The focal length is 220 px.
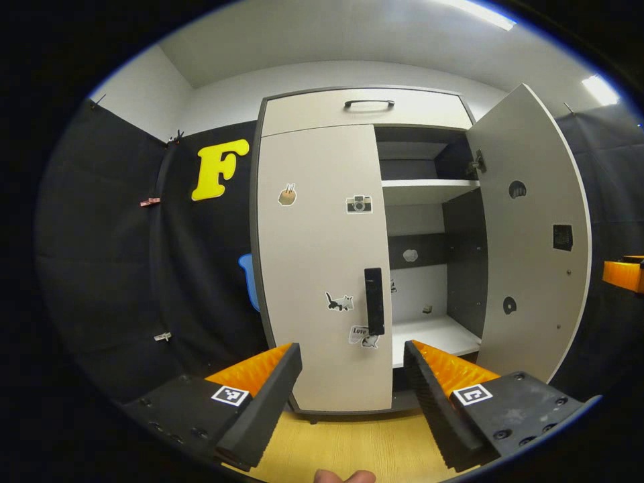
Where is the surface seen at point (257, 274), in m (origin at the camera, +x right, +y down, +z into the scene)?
(-0.134, 0.076, 0.421)

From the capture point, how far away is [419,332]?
0.56 meters

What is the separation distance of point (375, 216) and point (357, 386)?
444mm

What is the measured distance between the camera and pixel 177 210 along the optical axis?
0.85 m

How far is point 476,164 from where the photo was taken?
13.92 inches

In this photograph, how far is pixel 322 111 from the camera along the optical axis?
0.42m

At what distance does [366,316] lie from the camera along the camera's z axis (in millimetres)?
393

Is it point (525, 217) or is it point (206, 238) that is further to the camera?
point (206, 238)

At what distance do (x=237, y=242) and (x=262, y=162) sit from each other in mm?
527

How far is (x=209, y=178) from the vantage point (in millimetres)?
868

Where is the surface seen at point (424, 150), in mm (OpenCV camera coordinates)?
(312, -329, 561)

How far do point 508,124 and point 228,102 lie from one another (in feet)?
4.43

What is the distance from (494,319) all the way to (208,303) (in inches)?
41.18

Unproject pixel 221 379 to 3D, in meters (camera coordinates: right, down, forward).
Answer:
(-0.058, 0.082, 0.084)

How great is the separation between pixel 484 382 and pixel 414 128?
0.53m

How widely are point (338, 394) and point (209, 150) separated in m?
1.21

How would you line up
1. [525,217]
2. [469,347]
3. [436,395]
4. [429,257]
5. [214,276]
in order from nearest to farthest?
[436,395]
[525,217]
[469,347]
[429,257]
[214,276]

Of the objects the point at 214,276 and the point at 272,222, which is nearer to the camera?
the point at 272,222

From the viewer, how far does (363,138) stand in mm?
404

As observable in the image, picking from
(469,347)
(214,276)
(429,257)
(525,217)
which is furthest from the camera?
(214,276)

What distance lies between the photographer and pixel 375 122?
1.324 feet

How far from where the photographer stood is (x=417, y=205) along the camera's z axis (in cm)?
67.6

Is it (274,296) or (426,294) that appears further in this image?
(426,294)
